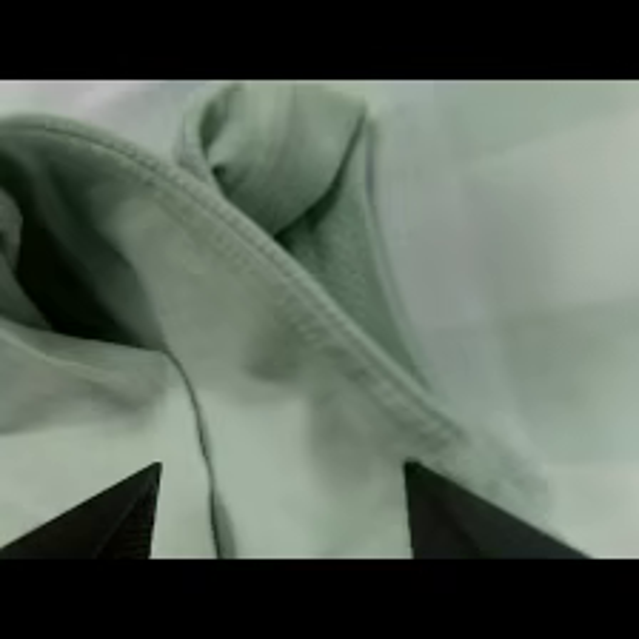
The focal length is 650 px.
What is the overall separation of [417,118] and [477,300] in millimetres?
50

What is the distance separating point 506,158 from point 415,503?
96mm

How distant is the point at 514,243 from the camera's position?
16.5cm

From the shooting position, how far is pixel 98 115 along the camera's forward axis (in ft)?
0.732

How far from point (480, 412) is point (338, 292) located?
0.174 feet

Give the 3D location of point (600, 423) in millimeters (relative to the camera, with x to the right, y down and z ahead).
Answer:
(80, 17, 163)

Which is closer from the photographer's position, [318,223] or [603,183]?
[603,183]

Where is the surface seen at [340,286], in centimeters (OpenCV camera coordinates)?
(1.9, -2.0, 19.3)

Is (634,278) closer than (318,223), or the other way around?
(634,278)

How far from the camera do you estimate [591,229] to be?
15.5 centimetres

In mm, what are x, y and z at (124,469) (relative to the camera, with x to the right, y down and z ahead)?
(-57, 42, 243)

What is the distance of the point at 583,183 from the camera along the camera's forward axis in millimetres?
155

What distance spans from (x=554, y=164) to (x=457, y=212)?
0.025 meters

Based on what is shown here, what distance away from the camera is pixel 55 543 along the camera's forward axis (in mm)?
136

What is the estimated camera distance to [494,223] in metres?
0.166

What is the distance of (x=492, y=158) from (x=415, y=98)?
0.026 metres

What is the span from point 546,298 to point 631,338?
2.1 centimetres

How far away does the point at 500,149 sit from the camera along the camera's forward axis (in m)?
0.162

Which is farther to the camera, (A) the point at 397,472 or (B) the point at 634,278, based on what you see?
(A) the point at 397,472

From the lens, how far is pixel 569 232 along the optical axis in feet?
0.518

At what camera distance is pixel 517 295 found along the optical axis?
6.56 inches
